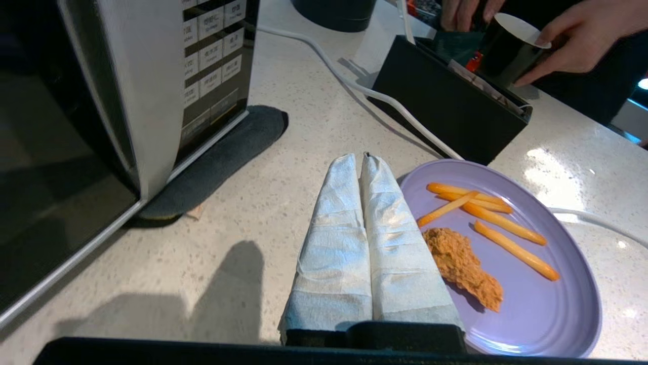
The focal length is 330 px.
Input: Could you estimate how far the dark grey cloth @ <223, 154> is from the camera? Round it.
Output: About 11 inches
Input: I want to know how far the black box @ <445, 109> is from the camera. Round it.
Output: About 15 inches
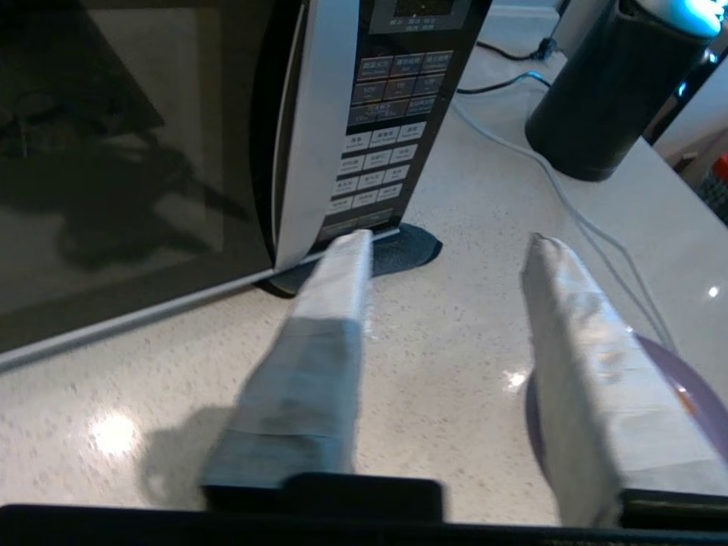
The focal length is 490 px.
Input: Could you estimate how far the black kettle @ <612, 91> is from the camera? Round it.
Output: About 21 inches
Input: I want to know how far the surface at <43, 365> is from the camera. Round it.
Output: About 14 inches
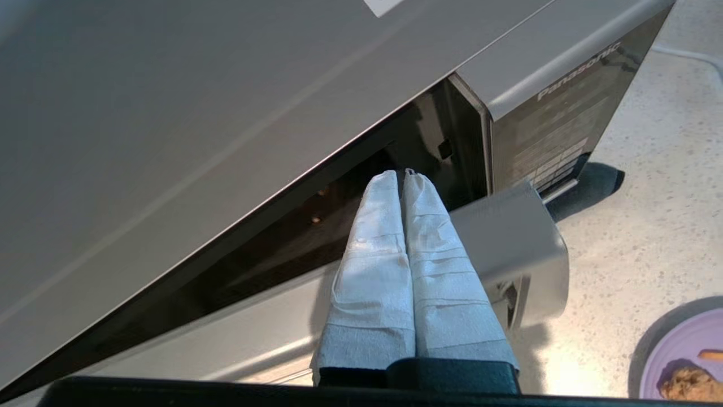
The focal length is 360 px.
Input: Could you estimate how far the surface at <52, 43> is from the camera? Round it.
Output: About 12 inches
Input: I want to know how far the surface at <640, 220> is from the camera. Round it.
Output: About 15 inches
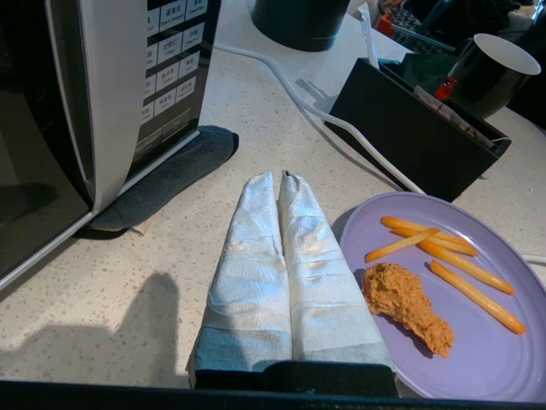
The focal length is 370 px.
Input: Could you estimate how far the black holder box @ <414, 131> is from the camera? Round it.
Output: About 15 inches
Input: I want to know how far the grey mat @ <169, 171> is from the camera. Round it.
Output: About 12 inches
